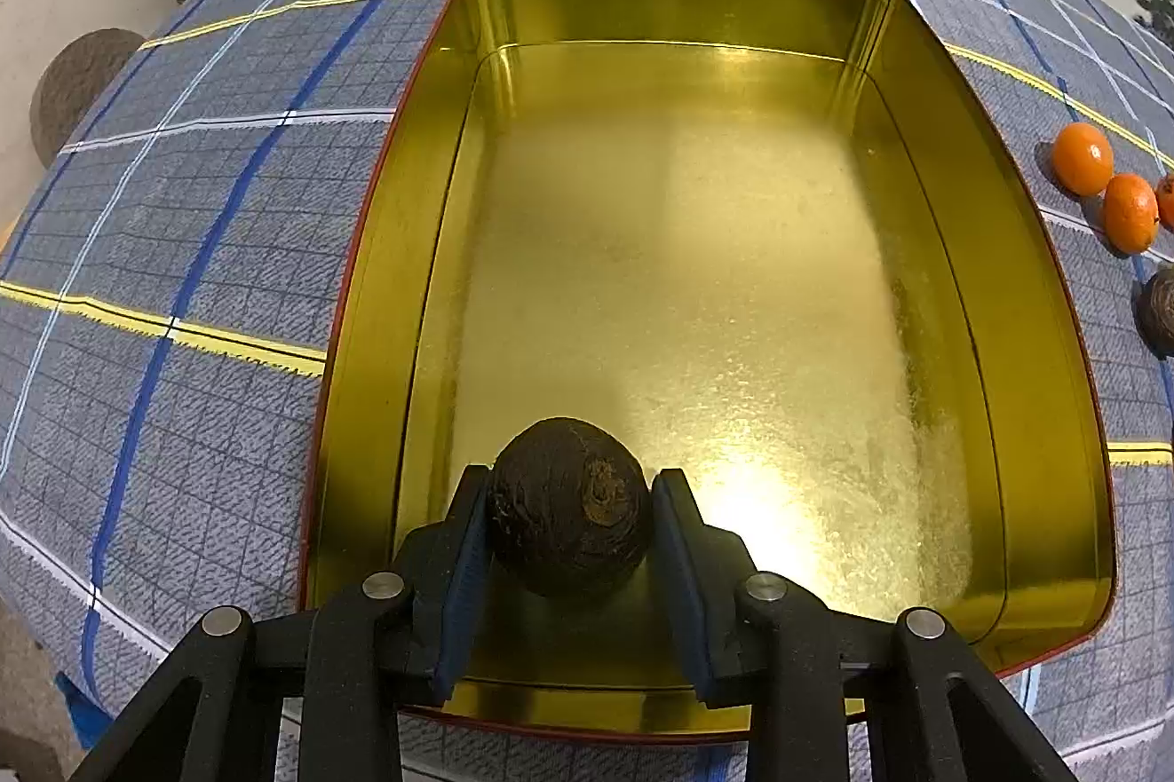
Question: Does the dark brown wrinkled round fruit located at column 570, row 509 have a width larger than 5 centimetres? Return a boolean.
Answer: false

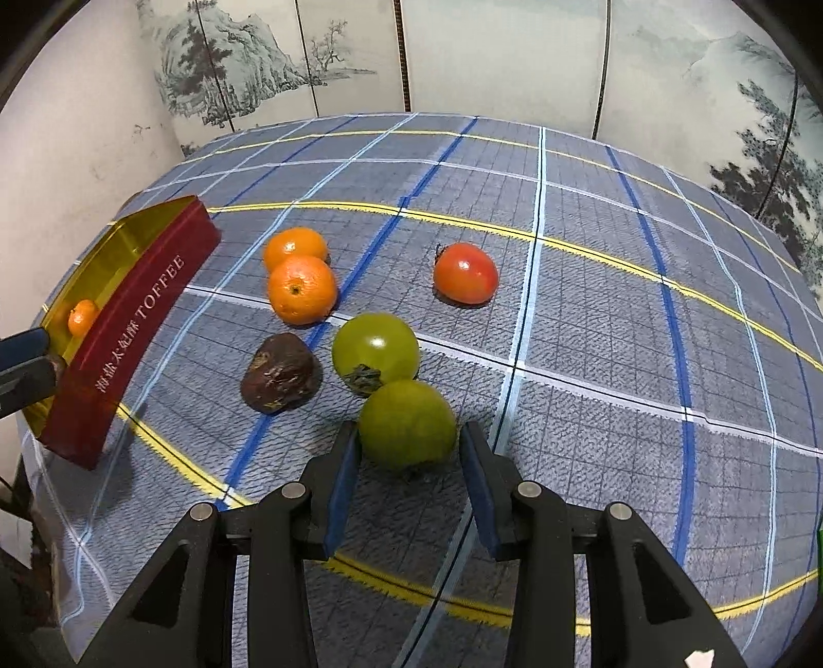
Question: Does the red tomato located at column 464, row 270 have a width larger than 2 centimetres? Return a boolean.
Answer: true

